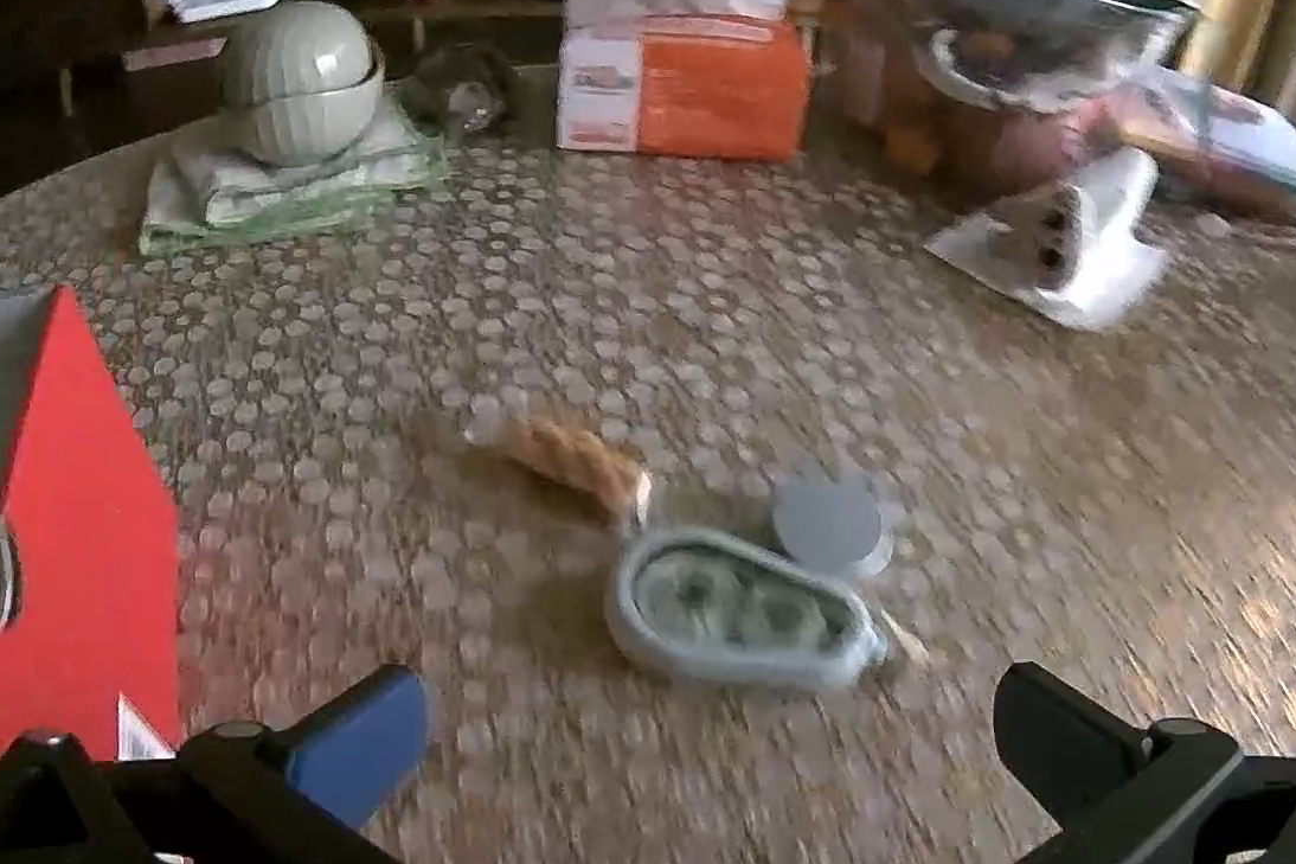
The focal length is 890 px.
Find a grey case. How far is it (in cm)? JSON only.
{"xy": [739, 606], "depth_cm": 27.0}
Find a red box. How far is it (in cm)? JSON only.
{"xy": [82, 500], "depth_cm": 19.2}
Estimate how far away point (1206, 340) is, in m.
0.42
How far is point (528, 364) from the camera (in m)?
0.35
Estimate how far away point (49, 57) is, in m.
1.31
